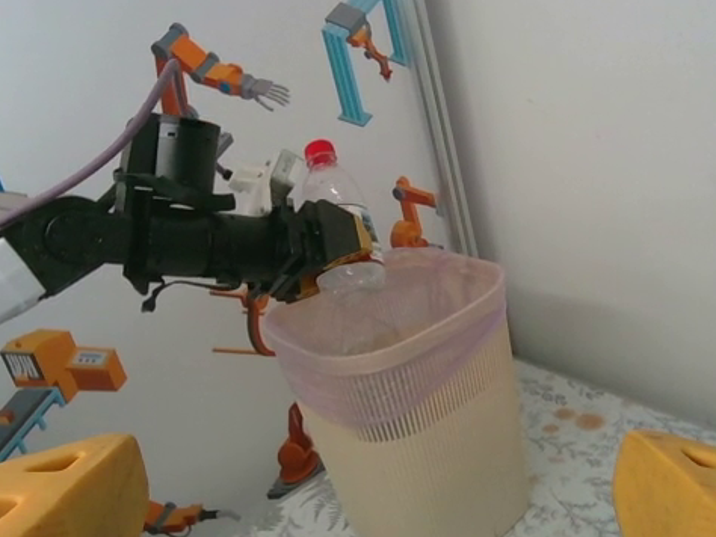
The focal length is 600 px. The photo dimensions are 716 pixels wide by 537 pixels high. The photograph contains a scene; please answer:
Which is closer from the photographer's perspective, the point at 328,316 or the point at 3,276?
the point at 3,276

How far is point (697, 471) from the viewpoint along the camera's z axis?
0.249 ft

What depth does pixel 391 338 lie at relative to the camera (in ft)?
2.725

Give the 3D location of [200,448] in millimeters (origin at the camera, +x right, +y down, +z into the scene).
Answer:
(-227, 259, 872)

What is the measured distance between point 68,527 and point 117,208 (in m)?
0.403

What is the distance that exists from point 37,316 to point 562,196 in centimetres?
74.0

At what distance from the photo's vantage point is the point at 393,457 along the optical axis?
1.974 feet

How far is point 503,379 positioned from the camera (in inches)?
25.79

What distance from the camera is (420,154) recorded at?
998 mm

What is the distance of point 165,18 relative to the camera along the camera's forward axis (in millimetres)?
756

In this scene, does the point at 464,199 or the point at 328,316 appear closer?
the point at 328,316

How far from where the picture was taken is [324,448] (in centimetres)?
68.4

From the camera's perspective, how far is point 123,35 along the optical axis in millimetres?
735

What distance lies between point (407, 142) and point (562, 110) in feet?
0.844

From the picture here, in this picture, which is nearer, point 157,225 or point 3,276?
point 3,276

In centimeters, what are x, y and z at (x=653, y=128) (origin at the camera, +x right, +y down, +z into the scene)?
(37.0, -17.5, 72.4)

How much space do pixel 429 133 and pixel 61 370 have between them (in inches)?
25.57
